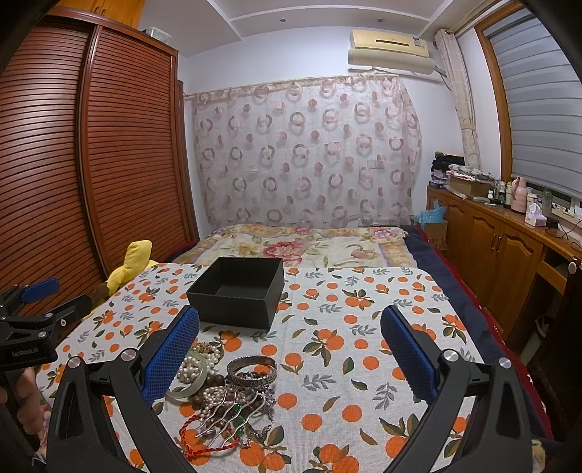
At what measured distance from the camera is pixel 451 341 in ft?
0.770

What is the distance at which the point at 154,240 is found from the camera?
3.526ft

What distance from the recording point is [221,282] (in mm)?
425

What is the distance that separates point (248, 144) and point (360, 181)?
3.831 feet

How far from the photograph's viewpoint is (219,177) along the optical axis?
2217mm

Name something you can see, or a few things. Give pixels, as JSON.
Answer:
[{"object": "silver bangle", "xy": [252, 371]}]

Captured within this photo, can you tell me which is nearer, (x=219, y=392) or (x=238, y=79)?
(x=219, y=392)

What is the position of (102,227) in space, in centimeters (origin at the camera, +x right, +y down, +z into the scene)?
(-80.0, -7.9, 70.8)

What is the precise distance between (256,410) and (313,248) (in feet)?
3.686

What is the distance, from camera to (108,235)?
0.745 metres

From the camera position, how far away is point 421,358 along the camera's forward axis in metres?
0.064

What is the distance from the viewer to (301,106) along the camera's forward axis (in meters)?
1.863

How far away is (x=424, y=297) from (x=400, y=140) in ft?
6.621

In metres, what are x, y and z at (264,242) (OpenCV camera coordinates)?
(-0.157, -0.022, 1.434)

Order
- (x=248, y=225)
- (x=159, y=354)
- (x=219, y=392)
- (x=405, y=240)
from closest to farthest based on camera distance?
(x=159, y=354) → (x=219, y=392) → (x=405, y=240) → (x=248, y=225)

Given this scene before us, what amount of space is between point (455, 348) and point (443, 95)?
8.402ft

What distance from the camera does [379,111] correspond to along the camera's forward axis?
1748mm

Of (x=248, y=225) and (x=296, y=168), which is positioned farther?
(x=296, y=168)
